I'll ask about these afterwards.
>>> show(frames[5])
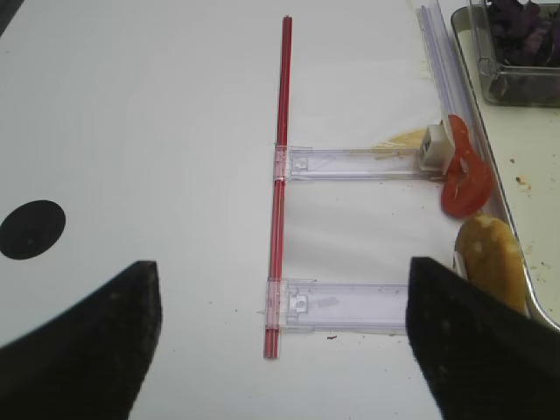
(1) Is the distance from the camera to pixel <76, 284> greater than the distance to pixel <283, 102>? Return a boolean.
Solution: false
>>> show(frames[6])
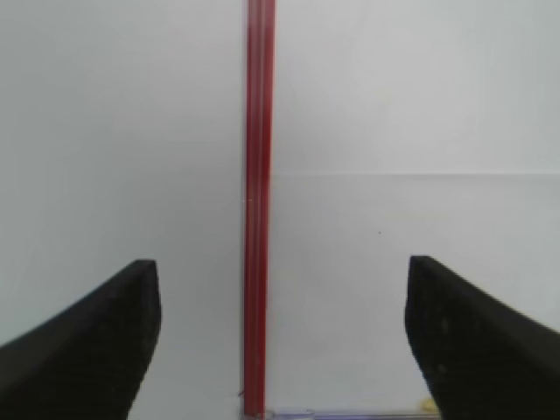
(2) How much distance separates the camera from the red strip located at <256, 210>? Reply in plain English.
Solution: 19.2 centimetres or so.
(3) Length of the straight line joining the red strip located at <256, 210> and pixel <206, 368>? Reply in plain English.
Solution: approx 8.8 centimetres
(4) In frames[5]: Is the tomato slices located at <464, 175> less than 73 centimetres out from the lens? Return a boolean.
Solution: true
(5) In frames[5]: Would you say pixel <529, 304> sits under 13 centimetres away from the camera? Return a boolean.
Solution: false
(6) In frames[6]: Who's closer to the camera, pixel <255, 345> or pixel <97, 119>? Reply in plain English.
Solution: It looks like pixel <97, 119> is nearer.
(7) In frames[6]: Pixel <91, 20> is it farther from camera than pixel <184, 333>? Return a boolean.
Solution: false
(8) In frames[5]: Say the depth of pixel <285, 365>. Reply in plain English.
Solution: Depth: 31.3 centimetres.
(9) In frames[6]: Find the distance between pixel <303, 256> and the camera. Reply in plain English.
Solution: 20.0 centimetres or so.
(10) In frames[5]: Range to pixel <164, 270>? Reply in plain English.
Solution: Somewhere near 36.0 centimetres.
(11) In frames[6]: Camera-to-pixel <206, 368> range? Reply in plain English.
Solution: Pixel <206, 368> sits about 21.7 centimetres away.
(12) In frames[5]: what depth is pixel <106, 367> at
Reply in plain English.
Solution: Roughly 8.8 centimetres from the viewpoint.
